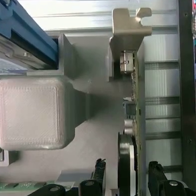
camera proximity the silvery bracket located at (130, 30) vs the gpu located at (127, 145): the silvery bracket
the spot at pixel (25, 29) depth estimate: 121 mm
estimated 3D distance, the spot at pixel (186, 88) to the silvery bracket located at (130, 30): 131 mm
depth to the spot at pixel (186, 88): 200 mm
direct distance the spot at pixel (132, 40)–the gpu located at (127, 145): 76 mm
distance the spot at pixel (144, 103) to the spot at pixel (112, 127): 45 mm
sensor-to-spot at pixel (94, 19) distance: 226 mm
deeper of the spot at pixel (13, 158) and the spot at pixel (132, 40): the spot at pixel (13, 158)
